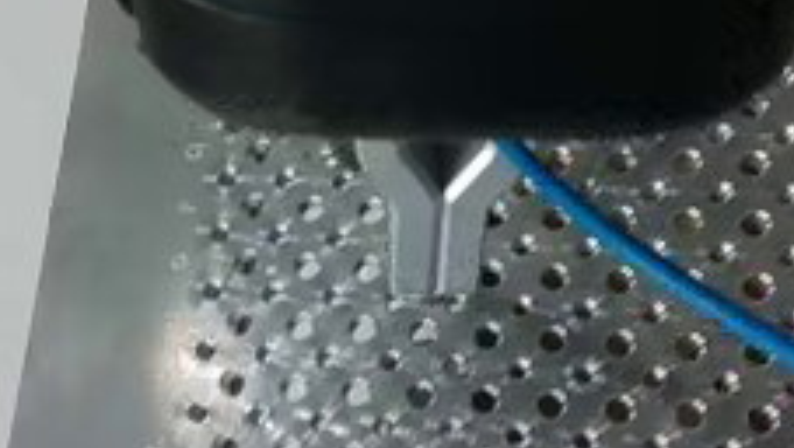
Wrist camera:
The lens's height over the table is 32.9 centimetres.
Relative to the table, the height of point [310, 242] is 0.0 centimetres.
